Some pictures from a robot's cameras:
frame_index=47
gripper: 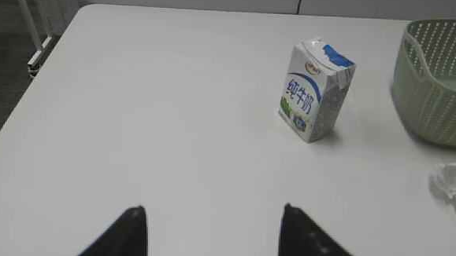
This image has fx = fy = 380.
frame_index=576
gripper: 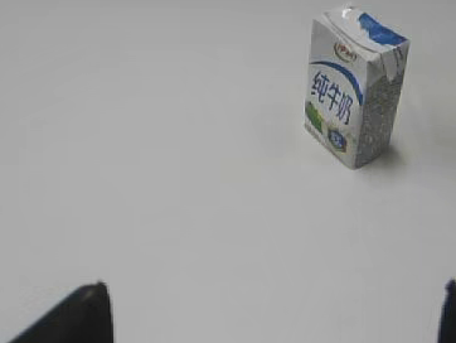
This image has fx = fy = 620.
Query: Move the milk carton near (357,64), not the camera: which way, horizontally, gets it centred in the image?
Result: left
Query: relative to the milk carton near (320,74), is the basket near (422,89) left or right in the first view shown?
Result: right
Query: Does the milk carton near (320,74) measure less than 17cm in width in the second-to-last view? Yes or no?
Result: yes
